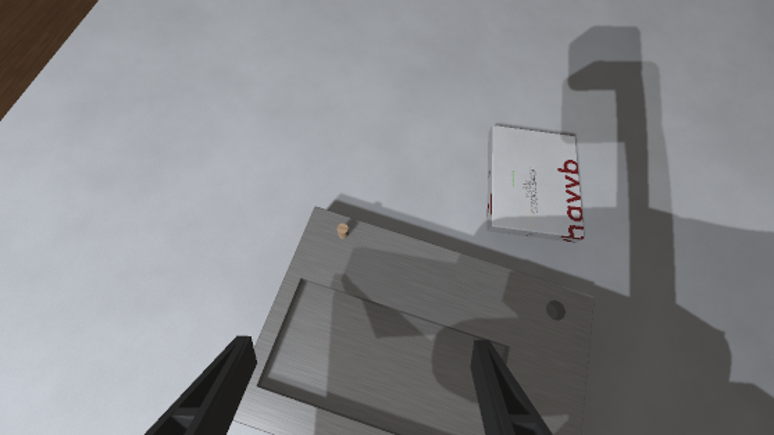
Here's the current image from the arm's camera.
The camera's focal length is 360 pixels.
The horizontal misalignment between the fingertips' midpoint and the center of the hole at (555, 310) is 97 millimeters.
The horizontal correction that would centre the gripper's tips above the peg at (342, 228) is 58 millimeters.
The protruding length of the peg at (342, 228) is 8 millimeters.
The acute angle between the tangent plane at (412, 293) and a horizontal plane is 0 deg.
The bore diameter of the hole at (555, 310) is 10 millimeters.
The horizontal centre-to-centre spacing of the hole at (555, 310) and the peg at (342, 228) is 112 millimeters.
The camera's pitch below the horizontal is 68 deg.
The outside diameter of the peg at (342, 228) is 5 millimeters.
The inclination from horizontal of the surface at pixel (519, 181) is 0 deg.
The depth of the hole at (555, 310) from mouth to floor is 8 millimeters.
